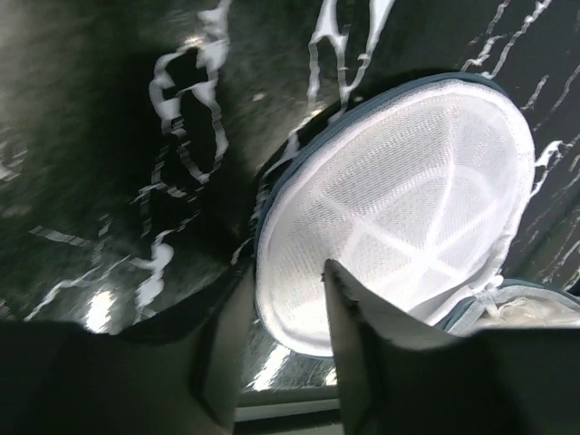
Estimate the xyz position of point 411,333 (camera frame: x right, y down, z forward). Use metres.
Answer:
(0.026, 0.024, 0.075)

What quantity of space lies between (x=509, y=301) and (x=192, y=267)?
20.5cm

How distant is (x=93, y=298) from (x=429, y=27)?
15.9 centimetres

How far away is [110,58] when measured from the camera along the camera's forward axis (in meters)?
0.094

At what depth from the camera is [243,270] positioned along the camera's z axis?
129 millimetres

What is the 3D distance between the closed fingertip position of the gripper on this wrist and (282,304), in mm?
21

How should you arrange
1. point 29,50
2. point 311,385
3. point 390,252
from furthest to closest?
1. point 311,385
2. point 390,252
3. point 29,50

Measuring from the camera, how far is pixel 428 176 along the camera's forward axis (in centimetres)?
15.3

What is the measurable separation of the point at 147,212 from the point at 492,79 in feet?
0.513

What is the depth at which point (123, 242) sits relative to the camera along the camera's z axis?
0.401 ft

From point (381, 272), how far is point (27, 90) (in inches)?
5.87

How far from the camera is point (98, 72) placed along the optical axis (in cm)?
9.4

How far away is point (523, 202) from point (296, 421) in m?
0.203

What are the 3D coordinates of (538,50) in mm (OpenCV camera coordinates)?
(113, -78, 160)

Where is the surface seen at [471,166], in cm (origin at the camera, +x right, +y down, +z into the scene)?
(8.3, -2.5, 16.2)

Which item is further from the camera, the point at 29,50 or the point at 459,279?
the point at 459,279

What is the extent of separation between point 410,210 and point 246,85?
0.090m

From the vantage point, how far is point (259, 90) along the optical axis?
0.115 metres

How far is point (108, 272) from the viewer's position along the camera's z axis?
12.5 centimetres

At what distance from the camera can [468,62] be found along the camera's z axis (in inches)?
5.75

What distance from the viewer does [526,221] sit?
23.6cm

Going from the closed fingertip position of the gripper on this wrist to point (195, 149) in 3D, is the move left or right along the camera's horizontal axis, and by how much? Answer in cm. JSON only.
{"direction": "left", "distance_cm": 3.0}

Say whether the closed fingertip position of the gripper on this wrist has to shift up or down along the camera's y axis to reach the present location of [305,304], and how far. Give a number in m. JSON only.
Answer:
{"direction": "down", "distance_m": 0.020}

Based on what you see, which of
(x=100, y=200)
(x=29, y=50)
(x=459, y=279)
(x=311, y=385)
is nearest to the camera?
(x=29, y=50)

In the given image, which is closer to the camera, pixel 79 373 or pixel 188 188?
pixel 79 373

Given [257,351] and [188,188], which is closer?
[188,188]

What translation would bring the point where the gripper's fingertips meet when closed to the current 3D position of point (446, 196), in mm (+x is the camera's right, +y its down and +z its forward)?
(73, -31, 13)
